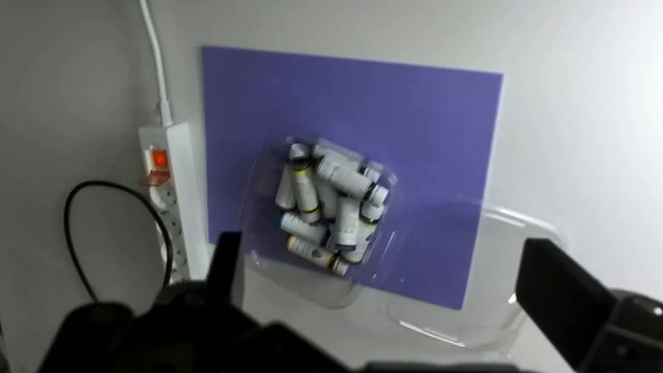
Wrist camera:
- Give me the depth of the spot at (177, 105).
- ~622 millimetres
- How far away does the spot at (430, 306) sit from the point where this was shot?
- ~605 millimetres
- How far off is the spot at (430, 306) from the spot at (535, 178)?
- ~192 millimetres
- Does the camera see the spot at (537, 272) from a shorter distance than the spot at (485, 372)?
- No
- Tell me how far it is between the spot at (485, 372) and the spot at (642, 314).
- ~44 millimetres
